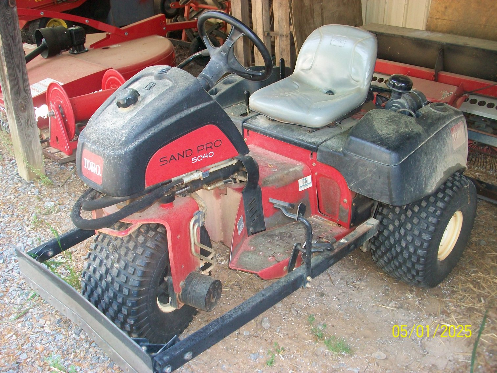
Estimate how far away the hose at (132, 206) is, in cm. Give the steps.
Edges: (72, 221), (178, 181)
Actual span ≈ 38.3 cm
Span in pixels = sqrt((178 - 72)^2 + (221 - 181)^2) = 113 px
Focal length ≈ 490 px
Distance = focal length * actual span / span in pixels = 490 * 38.3 / 113 = 166.1 cm
